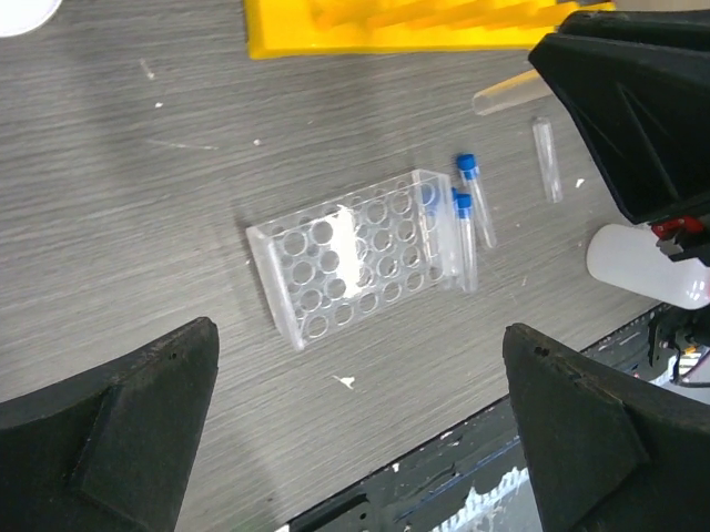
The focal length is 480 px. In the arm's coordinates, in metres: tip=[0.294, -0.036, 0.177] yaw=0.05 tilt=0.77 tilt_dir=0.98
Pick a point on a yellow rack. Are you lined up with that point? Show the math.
Yellow rack: at (293, 27)
Spot straight below the gripper: (224, 231)
Error right in the picture: about 0.042 m
Error up in the picture: about 0.113 m
Picture right, in the arm's axes = (cos(yaw), sin(yaw)) = (cos(0.05), sin(0.05)) = (0.999, 0.050)
Picture up, in the arm's axes = (-sin(yaw), cos(yaw)) = (-0.050, 0.999)
Move = error right * picture right + error up * picture up = 0.042 * (0.999, 0.050) + 0.113 * (-0.050, 0.999) = (0.036, 0.115) m
Goal = tip + move = (0.294, -0.036) + (0.036, 0.115) = (0.330, 0.079) m
Length of the move = sqrt(0.036^2 + 0.115^2) = 0.121 m
Lined up (within 0.02 m)? 0.121 >= 0.02, so no
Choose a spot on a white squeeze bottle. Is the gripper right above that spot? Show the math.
White squeeze bottle: at (627, 261)
Spot straight below the gripper: (224, 231)
Error right in the picture: about 0.361 m
Error up in the picture: about -0.058 m
Picture right, in the arm's axes = (cos(yaw), sin(yaw)) = (cos(0.05), sin(0.05)) = (0.999, 0.050)
Picture up, in the arm's axes = (-sin(yaw), cos(yaw)) = (-0.050, 0.999)
Move = error right * picture right + error up * picture up = 0.361 * (0.999, 0.050) + (-0.058) * (-0.050, 0.999) = (0.364, -0.040) m
Goal = tip + move = (0.294, -0.036) + (0.364, -0.040) = (0.658, -0.076) m
Length of the move = sqrt(0.364^2 + (-0.040)^2) = 0.366 m
Lined up (within 0.02 m)? 0.366 >= 0.02, so no
